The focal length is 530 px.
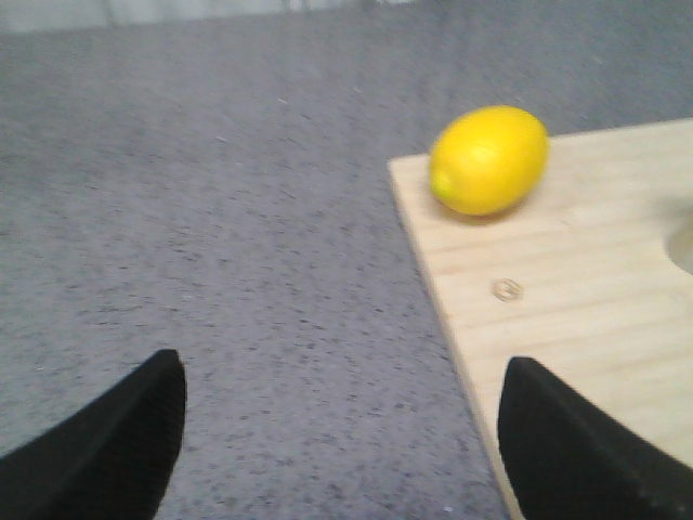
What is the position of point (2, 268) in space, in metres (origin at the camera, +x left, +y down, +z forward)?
(0.227, 0.020, 0.356)

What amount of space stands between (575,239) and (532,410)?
0.267 m

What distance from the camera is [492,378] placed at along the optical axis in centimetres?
27.4

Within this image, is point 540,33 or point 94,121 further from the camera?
point 540,33

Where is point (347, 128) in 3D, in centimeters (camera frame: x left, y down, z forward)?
(0.0, -9.5, 46.1)

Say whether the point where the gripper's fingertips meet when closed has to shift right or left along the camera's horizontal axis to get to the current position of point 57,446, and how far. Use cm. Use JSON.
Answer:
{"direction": "left", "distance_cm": 4.0}

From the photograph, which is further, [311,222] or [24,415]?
[311,222]

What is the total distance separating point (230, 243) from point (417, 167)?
14.5cm

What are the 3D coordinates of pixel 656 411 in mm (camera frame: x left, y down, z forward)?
(-150, 84, 261)

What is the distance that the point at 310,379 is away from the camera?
0.295 m

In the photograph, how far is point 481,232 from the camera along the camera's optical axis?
1.134 ft

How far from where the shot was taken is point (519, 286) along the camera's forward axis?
0.315 m

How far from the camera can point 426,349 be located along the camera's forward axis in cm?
30.7

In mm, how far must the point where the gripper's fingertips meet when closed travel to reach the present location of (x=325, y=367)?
188

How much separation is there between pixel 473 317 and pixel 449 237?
2.46 inches

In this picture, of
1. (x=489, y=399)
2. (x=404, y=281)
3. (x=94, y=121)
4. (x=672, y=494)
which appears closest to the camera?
(x=672, y=494)

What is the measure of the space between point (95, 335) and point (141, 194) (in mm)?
126

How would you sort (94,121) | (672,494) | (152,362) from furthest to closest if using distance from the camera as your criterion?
(94,121), (152,362), (672,494)

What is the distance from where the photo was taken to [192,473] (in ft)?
0.856

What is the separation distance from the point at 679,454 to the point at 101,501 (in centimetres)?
26.0

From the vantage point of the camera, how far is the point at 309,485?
256mm

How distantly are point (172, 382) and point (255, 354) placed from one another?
0.210 m

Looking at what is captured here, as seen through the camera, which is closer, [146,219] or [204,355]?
[204,355]

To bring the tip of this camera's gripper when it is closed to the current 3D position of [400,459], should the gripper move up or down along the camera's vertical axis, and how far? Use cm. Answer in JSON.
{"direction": "down", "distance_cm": 7.6}

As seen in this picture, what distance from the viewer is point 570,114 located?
0.470 meters

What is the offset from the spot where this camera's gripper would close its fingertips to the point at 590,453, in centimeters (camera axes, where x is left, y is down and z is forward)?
(-3.6, -0.1, -3.7)

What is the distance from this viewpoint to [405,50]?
55.8 centimetres
